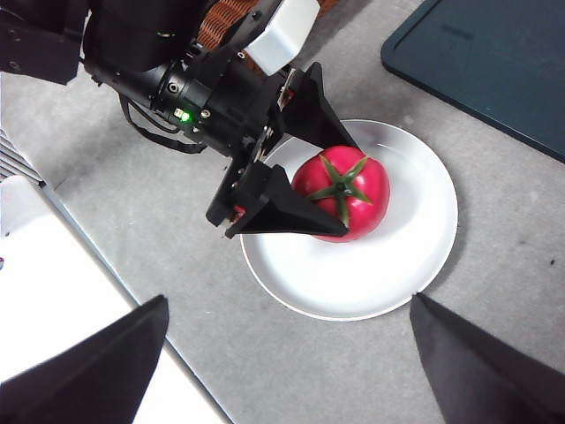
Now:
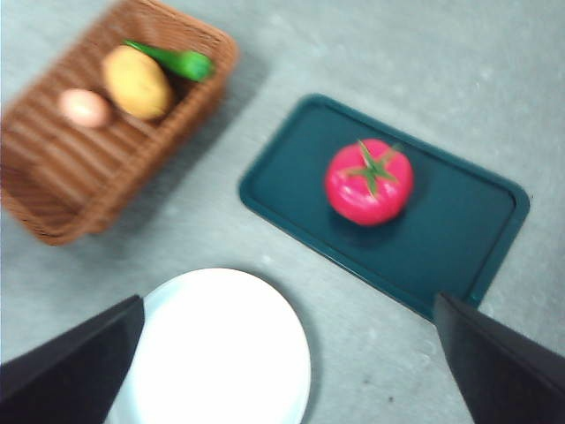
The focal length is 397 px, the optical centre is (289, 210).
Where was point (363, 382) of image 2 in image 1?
[518, 242]
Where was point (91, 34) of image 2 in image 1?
out of view
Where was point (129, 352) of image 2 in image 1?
on the gripper
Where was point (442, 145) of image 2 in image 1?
out of view
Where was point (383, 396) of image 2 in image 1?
[543, 258]
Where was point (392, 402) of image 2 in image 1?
[553, 265]
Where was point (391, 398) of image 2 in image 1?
[553, 261]
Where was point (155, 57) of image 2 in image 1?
out of view
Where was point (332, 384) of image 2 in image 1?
[479, 241]
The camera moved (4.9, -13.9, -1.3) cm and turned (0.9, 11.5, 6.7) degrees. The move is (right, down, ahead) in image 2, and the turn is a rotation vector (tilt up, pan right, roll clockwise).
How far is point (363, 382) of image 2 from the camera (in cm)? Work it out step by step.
Same point in image 1: (518, 242)
Lens distortion: small
With the camera's turn undone = (518, 242) rotated by (-0.9, -11.5, -6.7) degrees = (424, 225)
Disparity in y = 225 - 382 = -157 px
Pixels from centre = 225 - 210 = 15 px
Depth = (focal length × move down - pixels from centre × move ahead) / disparity = (397 × (-13.9) - 15 × (-1.3)) / (-157) = (-5518.3 - (-19.5)) / (-157) = -5498.8 / (-157) = 35.0 cm
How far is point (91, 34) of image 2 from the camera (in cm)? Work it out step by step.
Same point in image 1: out of view, so can't triangulate
Depth ≈ 47.2 cm
